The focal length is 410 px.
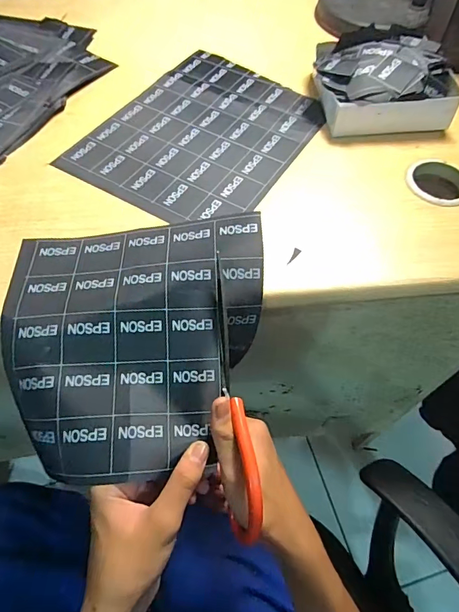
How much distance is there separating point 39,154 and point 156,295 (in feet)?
0.75

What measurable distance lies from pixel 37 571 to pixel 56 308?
1.188ft

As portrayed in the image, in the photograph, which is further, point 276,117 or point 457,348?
point 457,348

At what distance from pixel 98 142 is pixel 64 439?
0.31 meters

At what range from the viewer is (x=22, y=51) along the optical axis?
530 millimetres

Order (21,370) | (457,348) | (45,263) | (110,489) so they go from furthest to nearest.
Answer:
(457,348), (45,263), (21,370), (110,489)

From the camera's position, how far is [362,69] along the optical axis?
439 millimetres

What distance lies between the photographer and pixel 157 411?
31.1 centimetres

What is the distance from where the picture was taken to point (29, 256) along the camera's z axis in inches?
14.26

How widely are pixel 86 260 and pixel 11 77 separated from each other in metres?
0.31

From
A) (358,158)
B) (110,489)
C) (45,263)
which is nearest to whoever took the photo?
(110,489)

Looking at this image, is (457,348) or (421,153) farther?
(457,348)

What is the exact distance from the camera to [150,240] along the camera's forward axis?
35.6cm

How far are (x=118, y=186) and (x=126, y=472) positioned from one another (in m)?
0.27

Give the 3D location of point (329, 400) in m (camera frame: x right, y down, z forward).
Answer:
(0.167, 0.157, 0.687)

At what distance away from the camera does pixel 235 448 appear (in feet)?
0.97

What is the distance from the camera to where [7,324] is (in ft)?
1.08

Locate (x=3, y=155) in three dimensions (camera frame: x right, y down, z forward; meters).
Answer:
(-0.234, -0.157, 0.429)

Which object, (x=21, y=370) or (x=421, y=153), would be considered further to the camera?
(x=421, y=153)

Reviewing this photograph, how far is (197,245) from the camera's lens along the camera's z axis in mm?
344

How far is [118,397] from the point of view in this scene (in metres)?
0.31

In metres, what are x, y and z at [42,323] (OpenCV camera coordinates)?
(-0.147, 0.014, 0.326)
